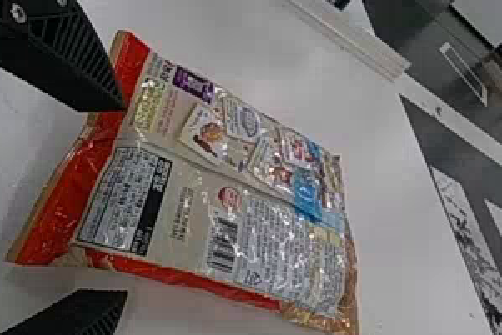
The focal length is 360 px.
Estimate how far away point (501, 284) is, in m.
2.32
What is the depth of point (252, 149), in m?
0.26
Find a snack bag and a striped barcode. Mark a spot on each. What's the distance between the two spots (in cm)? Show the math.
Snack bag: pixel (192, 195), depth ~ 20.8 cm
Striped barcode: pixel (225, 229), depth ~ 20.9 cm
Difference in the image plane ~ 2.7 cm
Depth difference = 20.9 - 20.8 = 0.1 cm
Straight-line distance = sqrt(difference in the image plane**2 + depth difference**2) = sqrt(2.7**2 + 0.1**2) = 2.7 cm
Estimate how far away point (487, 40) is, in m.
9.07
